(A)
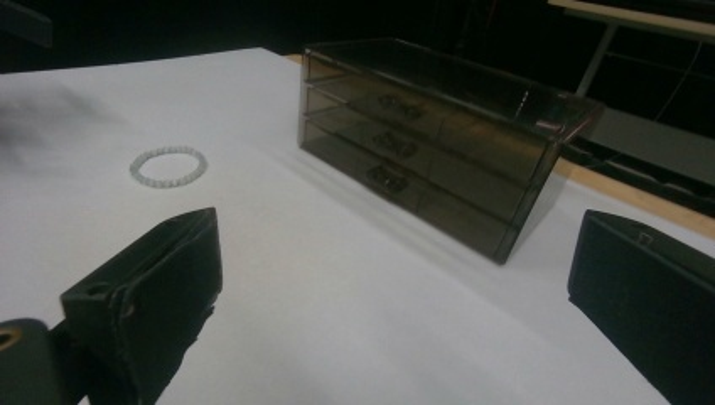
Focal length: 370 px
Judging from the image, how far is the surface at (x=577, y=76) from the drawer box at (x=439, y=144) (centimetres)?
Close to 157.2 cm.
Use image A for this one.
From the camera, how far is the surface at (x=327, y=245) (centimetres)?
About 27.4 cm from the camera.
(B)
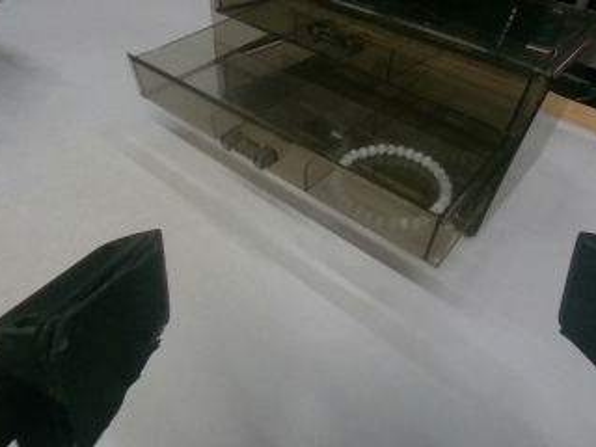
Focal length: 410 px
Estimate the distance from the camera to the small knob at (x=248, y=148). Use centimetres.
About 21.9 cm.
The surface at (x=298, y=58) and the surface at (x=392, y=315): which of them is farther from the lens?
The surface at (x=298, y=58) is more distant.
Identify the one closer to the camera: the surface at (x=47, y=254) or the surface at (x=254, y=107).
That's the surface at (x=47, y=254).
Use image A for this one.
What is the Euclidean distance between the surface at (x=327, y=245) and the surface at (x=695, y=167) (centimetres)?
Looks like 171.0 cm.
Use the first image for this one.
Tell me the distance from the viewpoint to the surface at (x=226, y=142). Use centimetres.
Estimated at 37.9 cm.
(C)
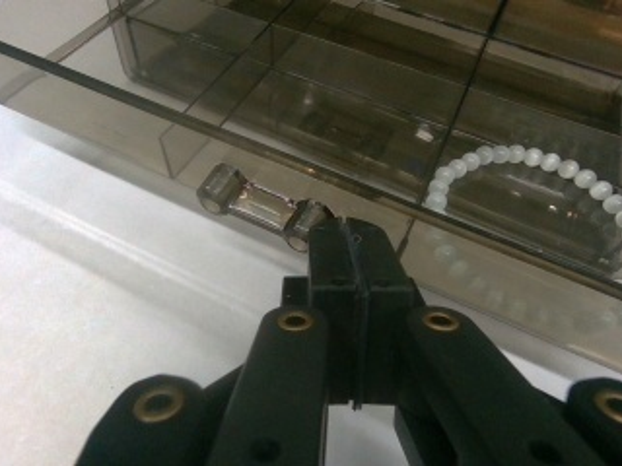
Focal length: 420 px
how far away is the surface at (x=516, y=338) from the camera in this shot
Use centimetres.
14.5 cm or so.
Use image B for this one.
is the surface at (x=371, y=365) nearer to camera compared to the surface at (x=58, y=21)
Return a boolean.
true
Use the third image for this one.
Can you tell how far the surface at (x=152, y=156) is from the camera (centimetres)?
Looks like 12.4 cm.
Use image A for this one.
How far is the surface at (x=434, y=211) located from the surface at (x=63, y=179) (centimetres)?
Roughly 30.3 cm.
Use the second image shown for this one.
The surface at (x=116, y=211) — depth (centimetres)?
Looks like 24.9 cm.
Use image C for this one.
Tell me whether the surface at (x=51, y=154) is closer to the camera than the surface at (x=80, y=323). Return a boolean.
false
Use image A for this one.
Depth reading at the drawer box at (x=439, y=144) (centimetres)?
27.5 cm.
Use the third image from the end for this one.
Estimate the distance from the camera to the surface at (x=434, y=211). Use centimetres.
The camera is 30.1 cm from the surface at (x=434, y=211).
